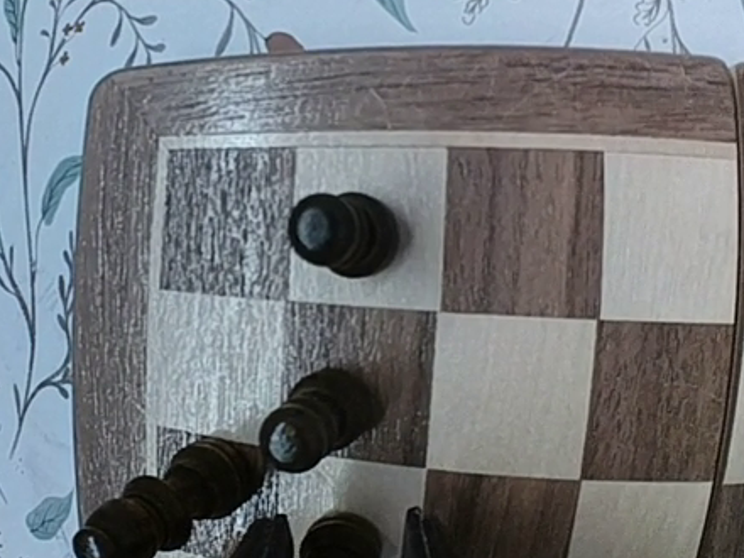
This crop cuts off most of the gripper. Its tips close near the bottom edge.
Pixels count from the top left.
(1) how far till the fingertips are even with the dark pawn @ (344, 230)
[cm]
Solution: 1.4 centimetres.
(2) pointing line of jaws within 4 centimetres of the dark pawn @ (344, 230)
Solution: No.
